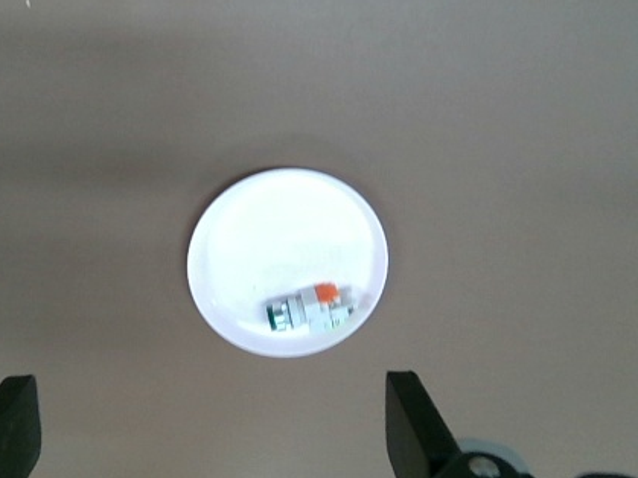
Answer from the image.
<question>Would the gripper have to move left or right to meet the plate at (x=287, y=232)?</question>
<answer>My answer: right.</answer>
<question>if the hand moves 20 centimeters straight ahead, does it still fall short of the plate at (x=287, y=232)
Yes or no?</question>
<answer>yes</answer>
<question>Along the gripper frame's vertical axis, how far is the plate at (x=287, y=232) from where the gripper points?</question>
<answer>It's 4.2 centimeters down in the gripper's frame.</answer>
